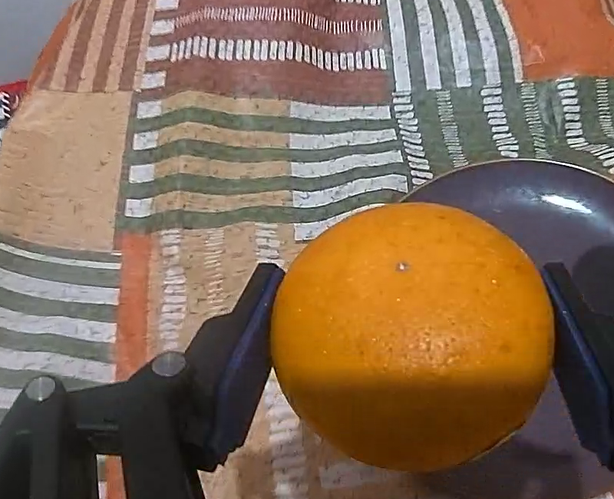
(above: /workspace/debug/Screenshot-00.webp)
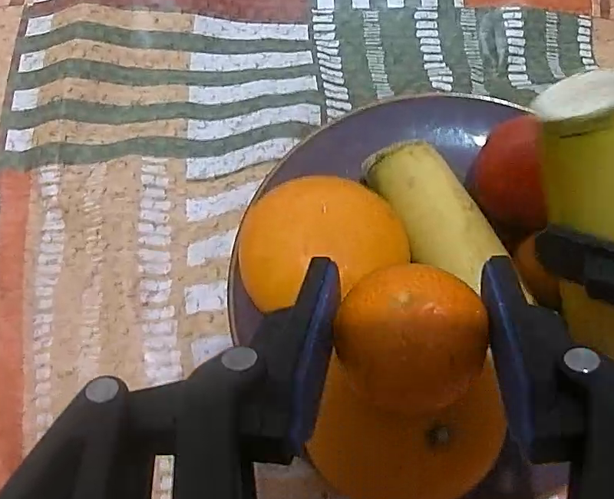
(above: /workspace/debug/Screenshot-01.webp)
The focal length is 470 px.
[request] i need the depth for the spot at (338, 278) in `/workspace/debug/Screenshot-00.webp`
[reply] 96 mm.
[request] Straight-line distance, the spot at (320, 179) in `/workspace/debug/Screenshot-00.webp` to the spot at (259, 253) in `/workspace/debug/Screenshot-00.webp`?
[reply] 68 mm.
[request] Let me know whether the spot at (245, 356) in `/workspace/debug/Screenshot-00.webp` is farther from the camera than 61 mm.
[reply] Yes.
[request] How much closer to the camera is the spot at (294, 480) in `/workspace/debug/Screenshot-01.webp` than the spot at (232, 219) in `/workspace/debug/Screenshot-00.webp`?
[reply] 121 mm.
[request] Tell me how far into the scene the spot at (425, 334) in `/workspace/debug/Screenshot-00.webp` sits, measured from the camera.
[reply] 85 mm.
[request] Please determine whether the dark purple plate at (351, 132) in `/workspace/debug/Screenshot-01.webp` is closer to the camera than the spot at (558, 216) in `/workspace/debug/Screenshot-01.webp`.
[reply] No.
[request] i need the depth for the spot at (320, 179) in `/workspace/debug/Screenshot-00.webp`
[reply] 303 mm.
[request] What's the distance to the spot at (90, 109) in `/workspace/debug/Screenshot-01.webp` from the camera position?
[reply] 229 mm.
